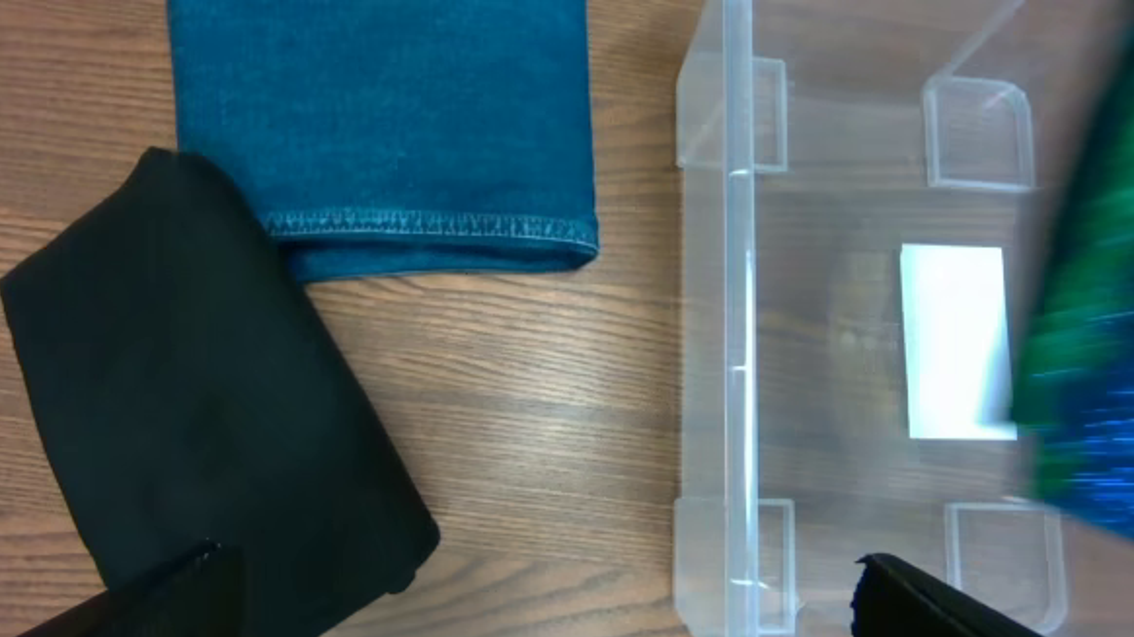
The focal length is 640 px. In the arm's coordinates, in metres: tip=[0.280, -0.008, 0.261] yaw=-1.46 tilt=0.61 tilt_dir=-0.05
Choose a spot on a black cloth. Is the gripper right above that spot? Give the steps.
Black cloth: pixel (215, 435)
Going straight down, the gripper lands at: (492, 479)
Error right in the picture ~ -0.132 m
Error up in the picture ~ 0.022 m
Picture right, in the arm's axes = (cos(yaw), sin(yaw)) = (cos(-1.46), sin(-1.46)) = (0.111, -0.994)
Picture up, in the arm's axes = (-sin(yaw), cos(yaw)) = (0.994, 0.111)
Move = error right * picture right + error up * picture up = -0.132 * (0.111, -0.994) + 0.022 * (0.994, 0.111) = (0.007, 0.134) m
Target = tip + move = (0.280, -0.008) + (0.007, 0.134) = (0.287, 0.126) m
Distance to move = sqrt(0.007**2 + 0.134**2) = 0.134 m
Lined up (within 0.02 m)? 0.134 >= 0.02, so no
